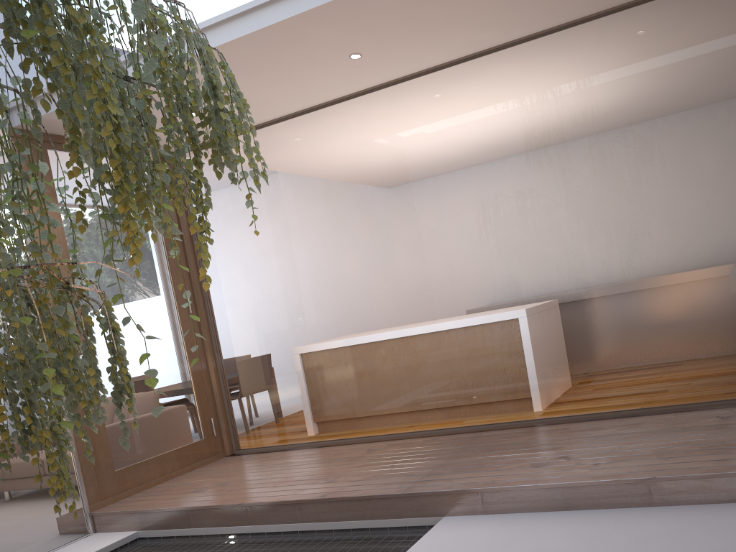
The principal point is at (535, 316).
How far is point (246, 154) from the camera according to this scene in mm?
1672

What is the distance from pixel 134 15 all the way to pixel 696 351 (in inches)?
126

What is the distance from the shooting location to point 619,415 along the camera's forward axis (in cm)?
385

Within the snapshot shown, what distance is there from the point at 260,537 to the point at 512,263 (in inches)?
85.3

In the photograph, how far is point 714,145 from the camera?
3502mm

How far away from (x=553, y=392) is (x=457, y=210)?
1.38m

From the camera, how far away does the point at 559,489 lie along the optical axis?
2814mm

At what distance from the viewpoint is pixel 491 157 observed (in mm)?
3942

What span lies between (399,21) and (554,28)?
97 cm

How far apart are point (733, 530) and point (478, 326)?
2261 millimetres

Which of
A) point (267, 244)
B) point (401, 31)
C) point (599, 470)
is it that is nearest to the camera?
point (599, 470)

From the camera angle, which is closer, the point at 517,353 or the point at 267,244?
the point at 517,353

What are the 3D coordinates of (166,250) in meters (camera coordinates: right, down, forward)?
(-2.86, -0.51, 4.63)

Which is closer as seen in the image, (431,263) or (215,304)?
(431,263)

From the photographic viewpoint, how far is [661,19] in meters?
3.52

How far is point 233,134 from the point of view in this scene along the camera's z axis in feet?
5.02

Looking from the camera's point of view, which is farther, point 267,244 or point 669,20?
point 267,244

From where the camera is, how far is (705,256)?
3584 millimetres

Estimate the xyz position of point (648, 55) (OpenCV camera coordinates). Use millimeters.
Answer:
(623, -1540, 3564)

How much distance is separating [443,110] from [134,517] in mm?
3200

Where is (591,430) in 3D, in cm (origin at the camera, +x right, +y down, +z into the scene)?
(33, 68, 361)

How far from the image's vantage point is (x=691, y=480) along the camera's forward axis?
2614 mm

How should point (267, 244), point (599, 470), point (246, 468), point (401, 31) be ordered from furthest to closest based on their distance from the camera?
point (267, 244) → point (246, 468) → point (401, 31) → point (599, 470)
